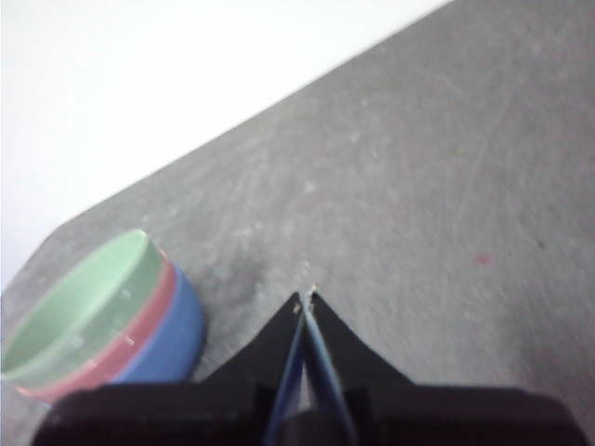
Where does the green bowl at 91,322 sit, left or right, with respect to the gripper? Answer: Left
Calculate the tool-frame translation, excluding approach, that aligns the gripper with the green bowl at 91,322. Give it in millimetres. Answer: Left 146 mm; down 97 mm
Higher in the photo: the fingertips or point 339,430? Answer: The fingertips
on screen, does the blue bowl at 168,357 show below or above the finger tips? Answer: Below
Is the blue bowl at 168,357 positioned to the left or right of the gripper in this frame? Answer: Left
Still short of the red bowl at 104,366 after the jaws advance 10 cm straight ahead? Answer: Yes
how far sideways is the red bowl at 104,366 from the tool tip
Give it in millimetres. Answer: Left 143 mm
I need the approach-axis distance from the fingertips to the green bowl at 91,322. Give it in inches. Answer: 5.1 in
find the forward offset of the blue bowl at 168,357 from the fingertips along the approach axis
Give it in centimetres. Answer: 15.8 cm
